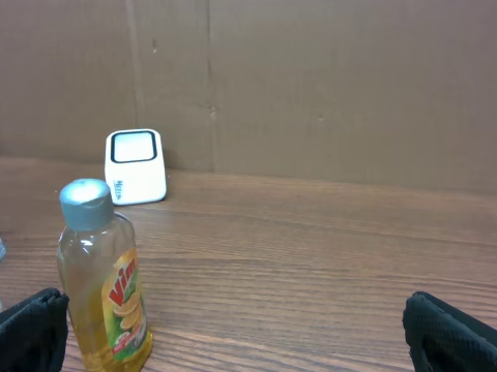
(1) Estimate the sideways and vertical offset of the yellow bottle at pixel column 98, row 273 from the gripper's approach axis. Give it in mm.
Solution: left: 99, down: 77
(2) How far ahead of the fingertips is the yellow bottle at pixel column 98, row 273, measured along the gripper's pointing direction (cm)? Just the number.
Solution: 10.8
